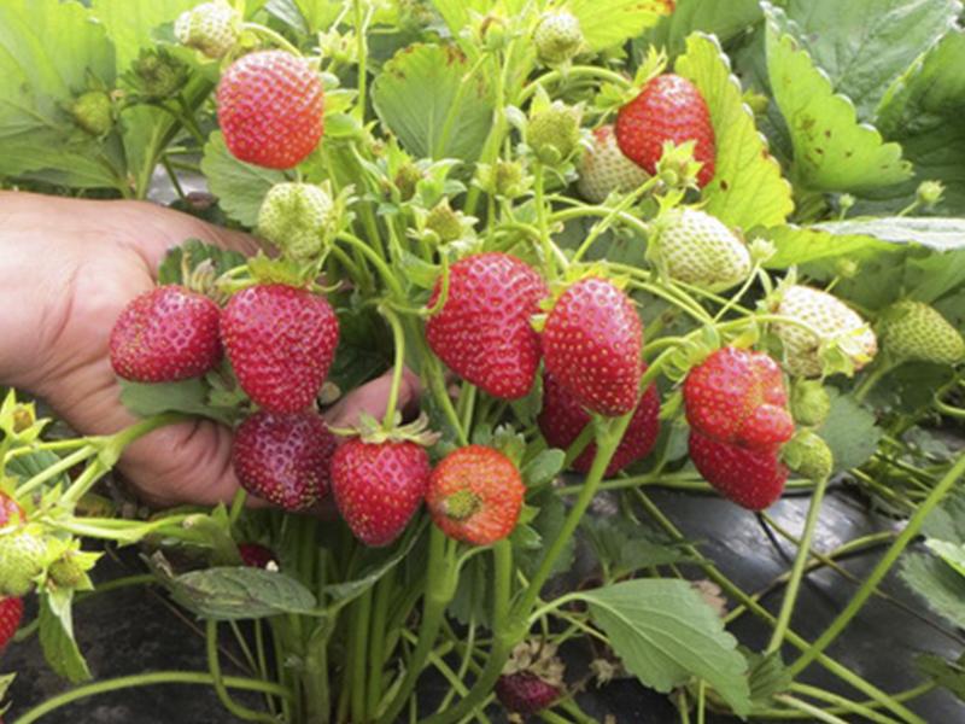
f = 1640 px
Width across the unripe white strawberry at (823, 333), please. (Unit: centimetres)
2.3
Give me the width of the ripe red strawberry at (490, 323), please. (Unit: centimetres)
3.1
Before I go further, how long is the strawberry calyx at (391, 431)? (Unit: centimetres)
3.2
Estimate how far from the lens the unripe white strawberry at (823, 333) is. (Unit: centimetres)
44.1
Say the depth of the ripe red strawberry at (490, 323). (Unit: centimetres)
44.4
